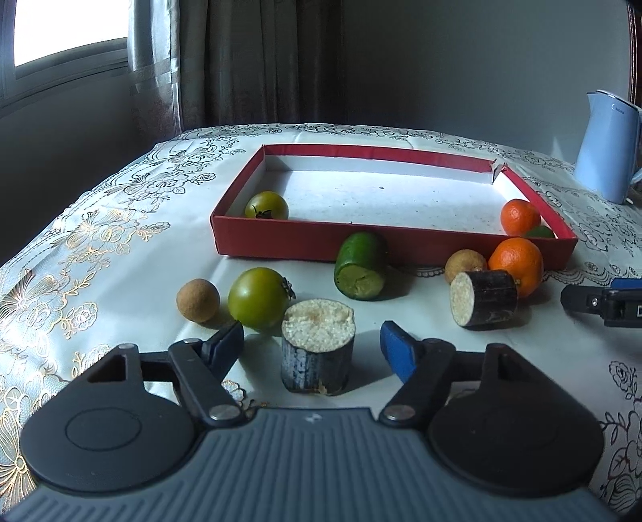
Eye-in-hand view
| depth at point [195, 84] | 23.4 in |
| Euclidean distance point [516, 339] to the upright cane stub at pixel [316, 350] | 5.2 in |
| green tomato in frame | yes |
